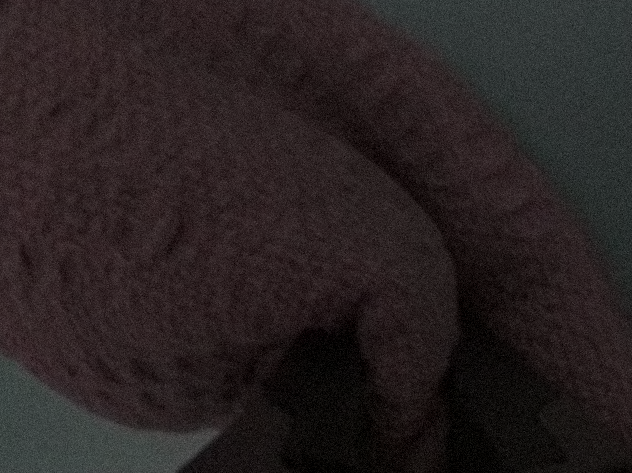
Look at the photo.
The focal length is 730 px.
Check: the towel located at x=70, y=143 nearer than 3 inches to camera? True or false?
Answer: false
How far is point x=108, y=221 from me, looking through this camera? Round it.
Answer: 4 inches
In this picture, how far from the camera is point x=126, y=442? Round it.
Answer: 8 inches
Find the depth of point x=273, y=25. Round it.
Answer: 5 inches
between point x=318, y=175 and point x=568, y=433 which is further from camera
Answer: point x=318, y=175
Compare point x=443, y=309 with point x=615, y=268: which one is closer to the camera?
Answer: point x=443, y=309
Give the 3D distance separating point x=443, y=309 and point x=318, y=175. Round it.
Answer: 1 inch
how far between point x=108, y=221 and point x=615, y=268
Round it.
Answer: 3 inches
